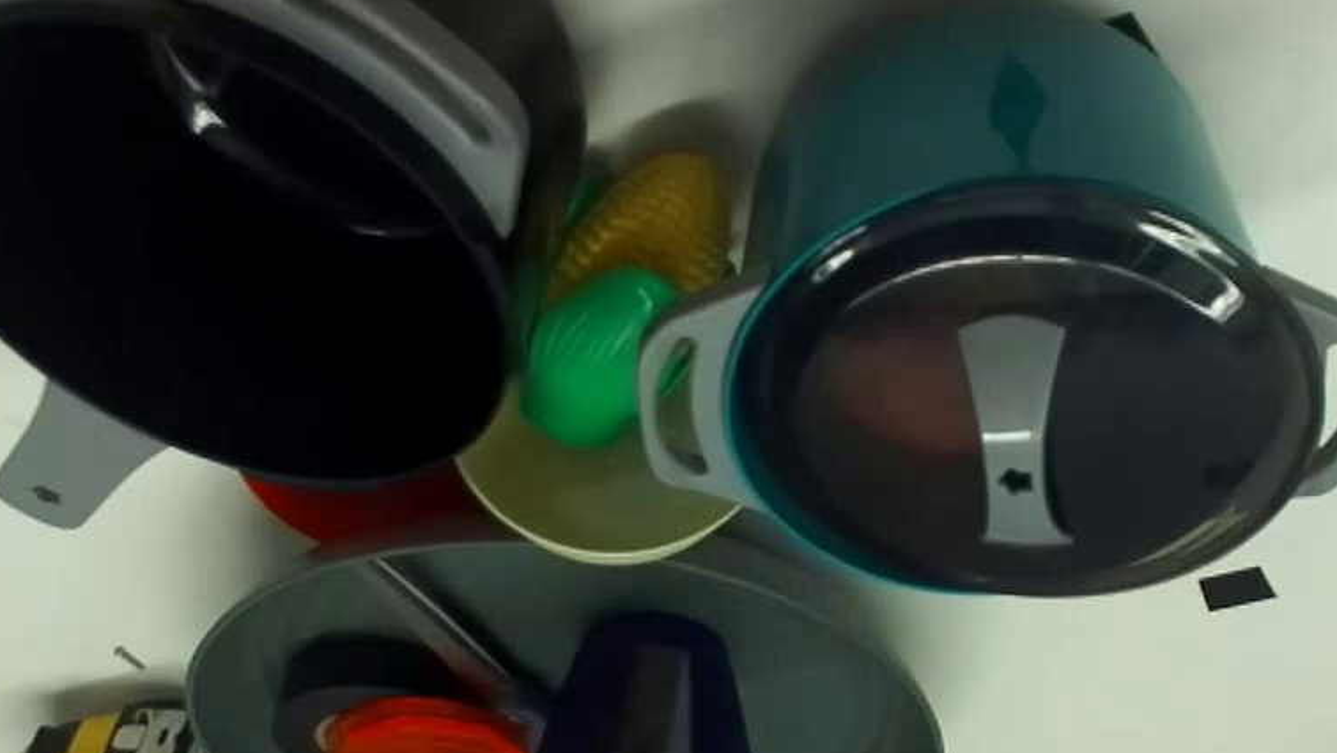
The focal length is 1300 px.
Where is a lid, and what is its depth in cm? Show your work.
Location: (1029, 394)
Edges: (734, 388), (1320, 388)
Apparent size = 1320 − 734 = 586 px
Real size ≈ 11.2 cm
Distance = focal length × real size ÷ apparent size = 1300 × 11.2 ÷ 586 = 24.8 cm
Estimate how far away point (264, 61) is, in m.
0.195
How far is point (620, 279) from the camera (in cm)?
29.1
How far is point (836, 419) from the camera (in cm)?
26.3
